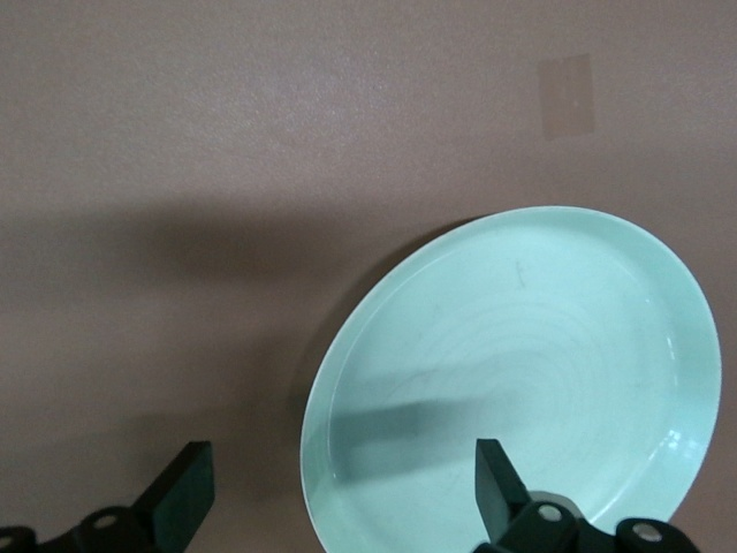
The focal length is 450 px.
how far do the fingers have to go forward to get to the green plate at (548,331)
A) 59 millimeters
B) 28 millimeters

B

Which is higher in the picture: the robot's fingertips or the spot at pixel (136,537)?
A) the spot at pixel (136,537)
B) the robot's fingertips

B

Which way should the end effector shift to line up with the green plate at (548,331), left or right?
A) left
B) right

B

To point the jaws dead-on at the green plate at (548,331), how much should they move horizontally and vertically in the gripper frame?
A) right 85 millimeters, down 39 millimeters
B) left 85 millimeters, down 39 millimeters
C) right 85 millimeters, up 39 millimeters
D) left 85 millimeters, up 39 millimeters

C

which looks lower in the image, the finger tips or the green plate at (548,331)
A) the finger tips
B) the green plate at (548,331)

A

